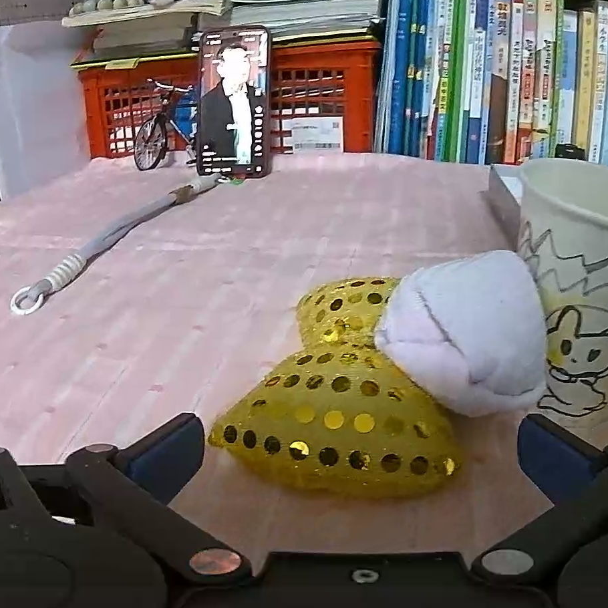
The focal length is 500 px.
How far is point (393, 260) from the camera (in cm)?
30.7
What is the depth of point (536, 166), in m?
0.178
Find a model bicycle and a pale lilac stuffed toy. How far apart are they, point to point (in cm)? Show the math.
Model bicycle: at (161, 127), depth ≈ 52.2 cm
Pale lilac stuffed toy: at (465, 334), depth ≈ 15.0 cm
Difference in the image plane ≈ 33.8 cm
Depth difference = 52.2 - 15.0 = 37.2 cm
Total distance = sqrt(difference in the image plane^2 + depth difference^2) = sqrt(33.8^2 + 37.2^2) = 50.3 cm
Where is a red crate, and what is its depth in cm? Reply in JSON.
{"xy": [328, 97], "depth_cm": 51.8}
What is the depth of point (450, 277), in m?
0.162
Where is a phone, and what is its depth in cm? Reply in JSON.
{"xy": [232, 101], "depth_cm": 47.4}
